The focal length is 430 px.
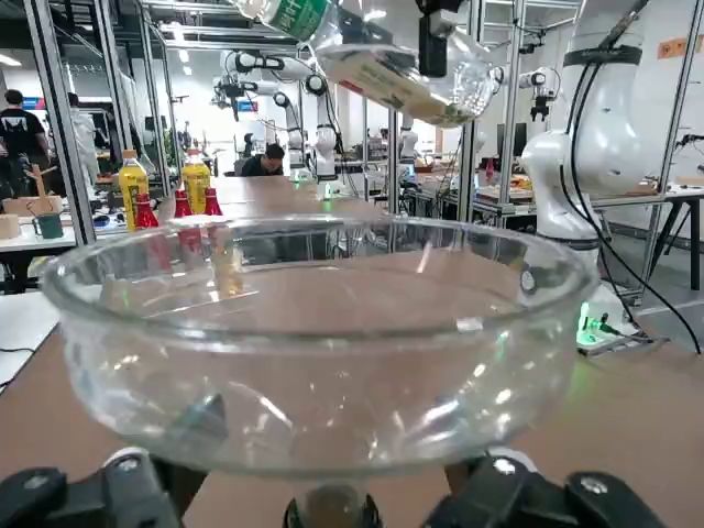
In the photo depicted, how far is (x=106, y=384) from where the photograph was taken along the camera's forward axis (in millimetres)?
87

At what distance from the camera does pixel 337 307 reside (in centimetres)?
20.8

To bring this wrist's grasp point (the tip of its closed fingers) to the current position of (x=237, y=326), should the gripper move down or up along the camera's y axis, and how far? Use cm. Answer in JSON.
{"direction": "up", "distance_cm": 2.5}

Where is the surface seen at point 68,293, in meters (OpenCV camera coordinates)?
(-0.066, 0.005, 0.098)

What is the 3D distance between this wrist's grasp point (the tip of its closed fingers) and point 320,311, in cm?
6.0

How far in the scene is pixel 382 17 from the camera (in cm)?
42.3

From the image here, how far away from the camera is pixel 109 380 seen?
8.7cm

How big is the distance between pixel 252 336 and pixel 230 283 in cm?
13.0

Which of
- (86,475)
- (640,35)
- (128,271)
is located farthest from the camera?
(640,35)

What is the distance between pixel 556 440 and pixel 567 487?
54.0 cm

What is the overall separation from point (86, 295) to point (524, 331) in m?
0.123

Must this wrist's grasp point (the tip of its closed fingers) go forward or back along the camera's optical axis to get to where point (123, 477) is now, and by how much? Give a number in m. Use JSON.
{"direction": "back", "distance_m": 0.061}

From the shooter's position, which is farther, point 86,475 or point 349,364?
point 86,475

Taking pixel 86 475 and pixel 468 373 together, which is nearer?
pixel 468 373

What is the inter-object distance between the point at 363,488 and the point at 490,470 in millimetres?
47

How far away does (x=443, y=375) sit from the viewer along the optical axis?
0.283ft

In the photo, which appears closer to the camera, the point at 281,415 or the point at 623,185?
the point at 281,415

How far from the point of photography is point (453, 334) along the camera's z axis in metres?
0.085

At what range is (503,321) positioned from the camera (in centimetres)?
8.8

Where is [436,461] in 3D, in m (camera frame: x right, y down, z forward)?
(0.017, 0.041, 0.090)

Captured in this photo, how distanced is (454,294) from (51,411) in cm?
69.0

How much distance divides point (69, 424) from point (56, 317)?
460mm

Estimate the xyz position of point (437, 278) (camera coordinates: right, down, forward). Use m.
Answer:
(0.040, 0.004, 0.205)

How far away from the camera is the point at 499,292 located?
0.593 feet

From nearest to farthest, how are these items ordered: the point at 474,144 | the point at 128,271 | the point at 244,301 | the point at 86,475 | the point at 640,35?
1. the point at 128,271
2. the point at 244,301
3. the point at 86,475
4. the point at 640,35
5. the point at 474,144

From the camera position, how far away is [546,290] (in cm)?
14.9

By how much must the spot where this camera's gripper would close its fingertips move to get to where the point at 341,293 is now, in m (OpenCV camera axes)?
(0.002, -0.039, 0.056)
